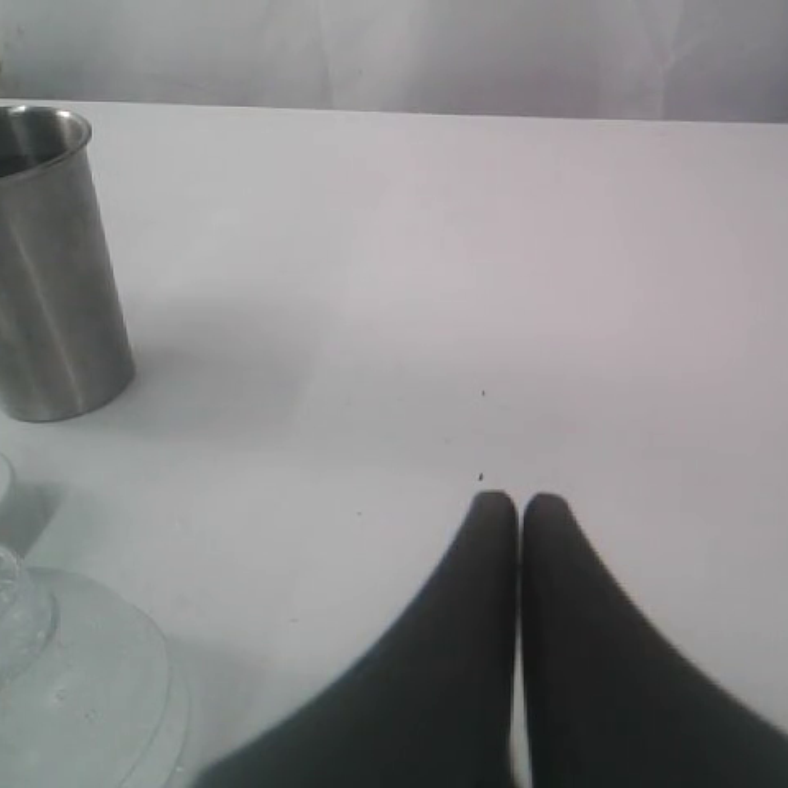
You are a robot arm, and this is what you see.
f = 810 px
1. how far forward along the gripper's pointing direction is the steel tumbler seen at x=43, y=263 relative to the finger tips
About 0.222 m along the axis.
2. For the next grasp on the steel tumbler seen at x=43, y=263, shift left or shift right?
Left.
